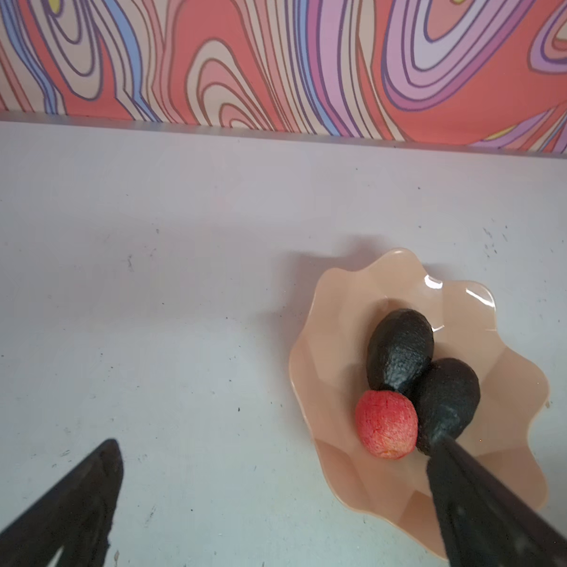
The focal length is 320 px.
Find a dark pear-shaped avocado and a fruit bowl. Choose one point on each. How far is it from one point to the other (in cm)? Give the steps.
Dark pear-shaped avocado: at (401, 345), depth ~ 31.1 cm
Fruit bowl: at (379, 487), depth ~ 27.7 cm
Offset in the image plane ~ 11.4 cm
Depth offset = 31.1 - 27.7 = 3.4 cm
Distance = sqrt(offset in the image plane**2 + depth offset**2) = sqrt(11.4**2 + 3.4**2) = 11.9 cm
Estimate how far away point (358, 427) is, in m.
0.292
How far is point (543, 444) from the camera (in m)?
0.351
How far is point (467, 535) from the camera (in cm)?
7.3
